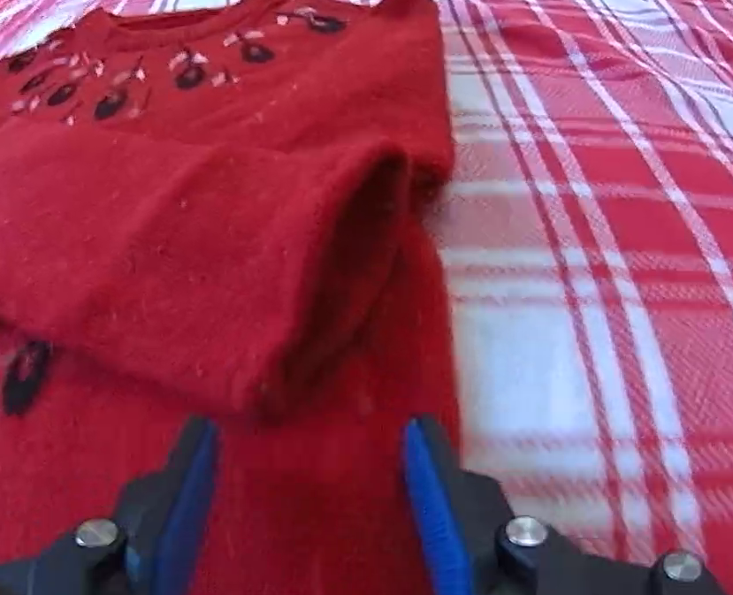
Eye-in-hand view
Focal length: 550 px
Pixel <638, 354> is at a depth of 14.4 centimetres.
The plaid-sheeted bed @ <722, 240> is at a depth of 17.1 centimetres.
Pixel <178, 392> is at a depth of 14.8 centimetres.
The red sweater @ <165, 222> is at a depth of 18.3 centimetres.
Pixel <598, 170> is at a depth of 20.4 centimetres.
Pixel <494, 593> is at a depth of 7.0 centimetres.
